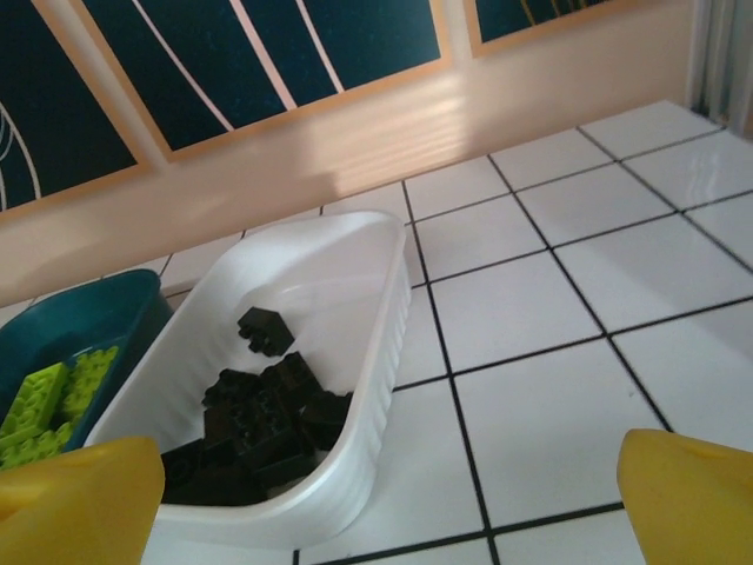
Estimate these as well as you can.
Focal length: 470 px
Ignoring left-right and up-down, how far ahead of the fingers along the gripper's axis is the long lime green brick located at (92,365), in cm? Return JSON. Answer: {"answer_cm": 25.1}
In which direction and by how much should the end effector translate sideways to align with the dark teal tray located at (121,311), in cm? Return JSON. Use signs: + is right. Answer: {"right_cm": -24.0}
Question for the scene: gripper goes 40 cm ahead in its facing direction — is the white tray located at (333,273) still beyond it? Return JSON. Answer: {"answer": false}
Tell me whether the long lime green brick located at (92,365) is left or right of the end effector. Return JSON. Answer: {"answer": "left"}
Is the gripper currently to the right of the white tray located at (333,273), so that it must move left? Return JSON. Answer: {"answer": true}
